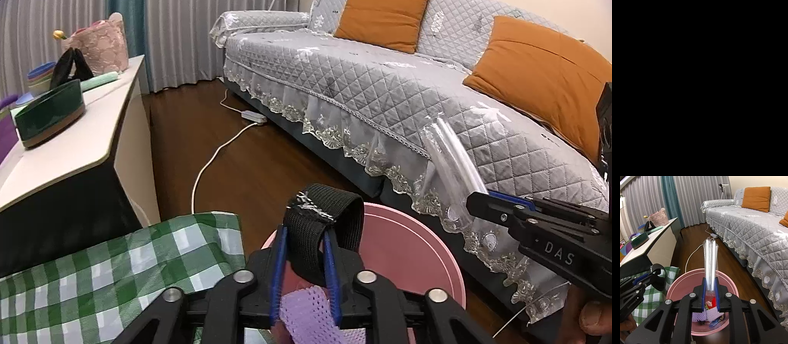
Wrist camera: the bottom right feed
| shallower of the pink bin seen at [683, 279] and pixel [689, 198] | the pink bin seen at [683, 279] |
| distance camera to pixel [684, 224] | 6.4 feet |
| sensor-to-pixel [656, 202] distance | 4.5 feet |
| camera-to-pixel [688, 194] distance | 4.7 feet |
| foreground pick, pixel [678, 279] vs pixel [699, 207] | pixel [678, 279] |
